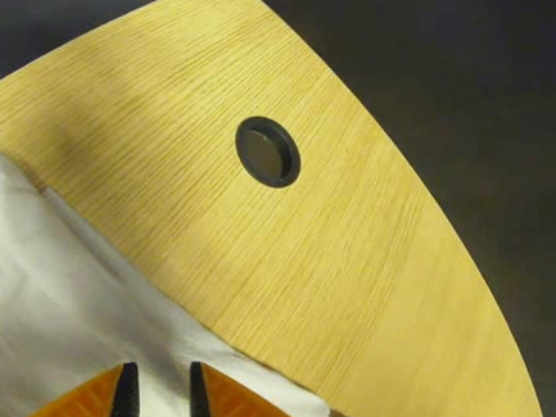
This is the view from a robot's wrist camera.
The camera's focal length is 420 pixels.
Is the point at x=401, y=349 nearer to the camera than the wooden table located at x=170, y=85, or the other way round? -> the wooden table located at x=170, y=85
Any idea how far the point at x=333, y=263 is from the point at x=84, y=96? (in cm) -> 21.4 cm
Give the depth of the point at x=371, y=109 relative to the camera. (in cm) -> 37.0 cm
